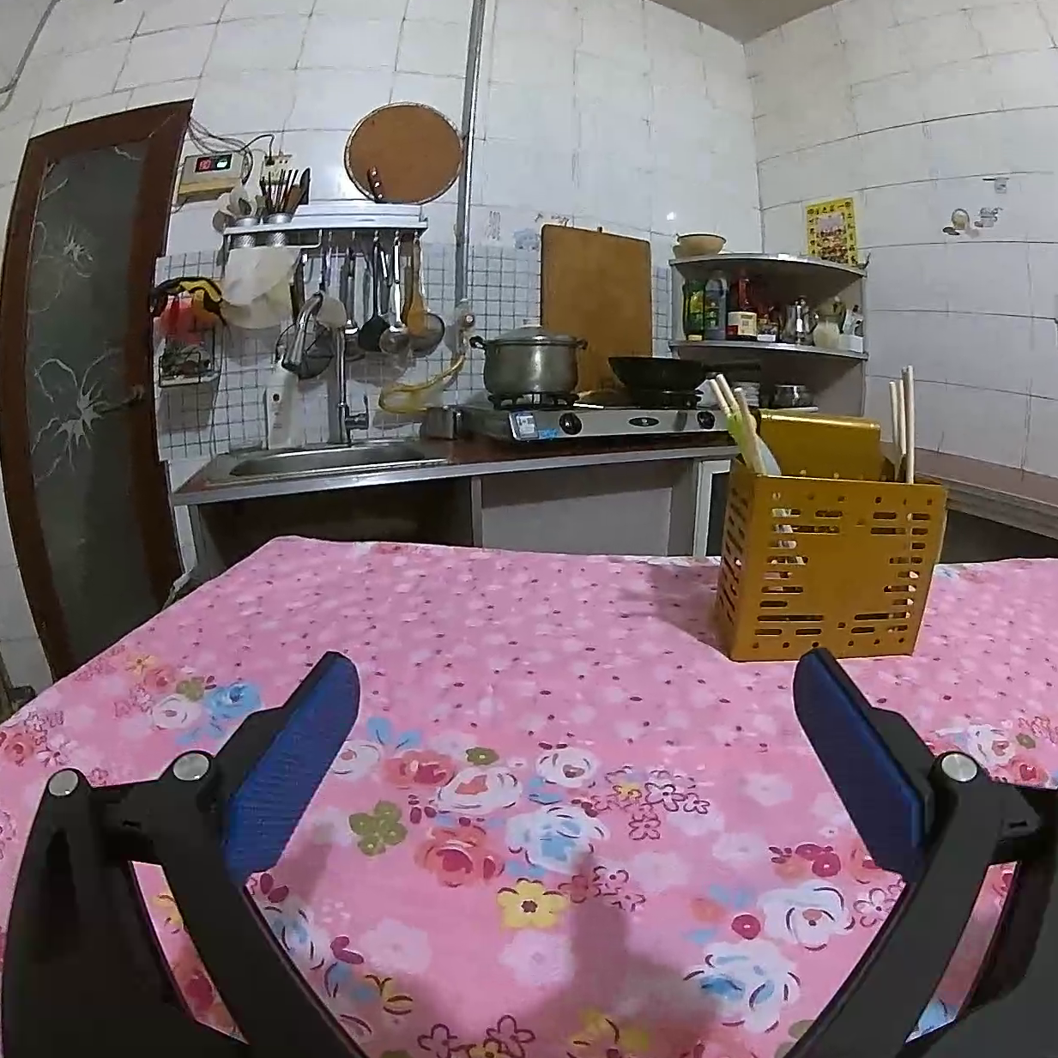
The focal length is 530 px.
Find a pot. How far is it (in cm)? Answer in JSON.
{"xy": [528, 362], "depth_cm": 126.1}
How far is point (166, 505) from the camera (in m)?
1.210
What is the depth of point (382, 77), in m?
1.185
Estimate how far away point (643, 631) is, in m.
0.381
